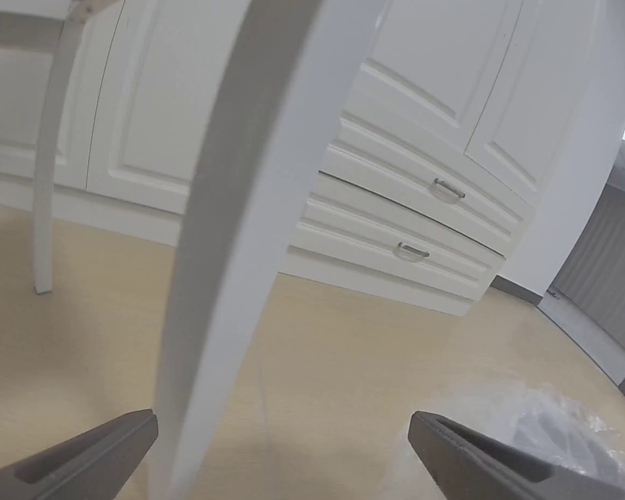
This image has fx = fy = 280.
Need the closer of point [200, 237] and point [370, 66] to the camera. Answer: point [200, 237]
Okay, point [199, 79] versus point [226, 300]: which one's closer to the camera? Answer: point [226, 300]
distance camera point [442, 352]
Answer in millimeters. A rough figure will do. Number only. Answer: 665
